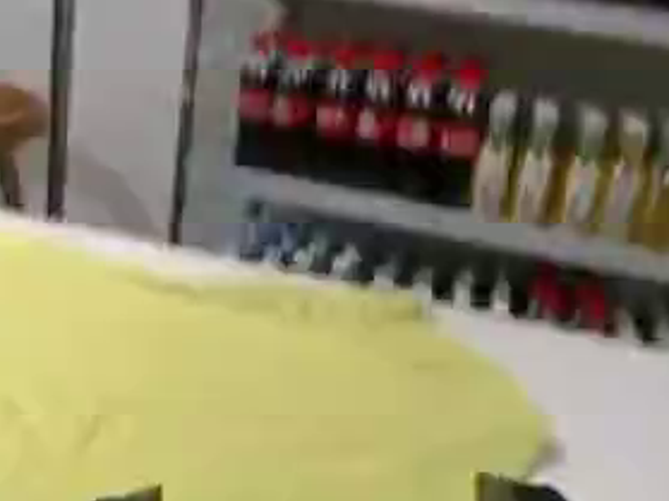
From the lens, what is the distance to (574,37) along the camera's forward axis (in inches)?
63.72

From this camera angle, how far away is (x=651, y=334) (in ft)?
4.62

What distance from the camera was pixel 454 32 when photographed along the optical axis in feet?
5.43

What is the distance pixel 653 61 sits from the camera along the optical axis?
1599mm

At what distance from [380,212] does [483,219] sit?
17.6cm

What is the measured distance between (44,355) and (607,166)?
108.0cm

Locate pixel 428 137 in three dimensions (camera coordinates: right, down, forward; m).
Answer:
(0.157, -0.187, 1.379)

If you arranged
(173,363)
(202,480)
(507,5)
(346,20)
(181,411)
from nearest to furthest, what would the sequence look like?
(202,480) → (181,411) → (173,363) → (507,5) → (346,20)

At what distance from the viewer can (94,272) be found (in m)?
0.63

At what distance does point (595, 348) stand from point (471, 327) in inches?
3.94

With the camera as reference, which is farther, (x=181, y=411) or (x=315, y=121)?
(x=315, y=121)

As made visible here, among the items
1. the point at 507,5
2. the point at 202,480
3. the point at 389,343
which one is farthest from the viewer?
the point at 507,5

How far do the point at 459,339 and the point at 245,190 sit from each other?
0.89m

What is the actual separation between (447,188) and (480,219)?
0.317 ft

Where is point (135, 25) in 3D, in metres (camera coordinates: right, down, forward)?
(-0.504, -0.564, 2.053)

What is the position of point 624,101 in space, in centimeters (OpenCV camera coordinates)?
(57.4, -29.1, 163.0)

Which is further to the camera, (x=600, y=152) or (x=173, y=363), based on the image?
(x=600, y=152)

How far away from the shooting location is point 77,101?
2.14 metres

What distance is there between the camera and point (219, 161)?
1.48 metres

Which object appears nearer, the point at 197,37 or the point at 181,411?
the point at 181,411

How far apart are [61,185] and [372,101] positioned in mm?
1139

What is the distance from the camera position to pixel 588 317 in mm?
1374

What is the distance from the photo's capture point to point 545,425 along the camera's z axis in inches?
19.06
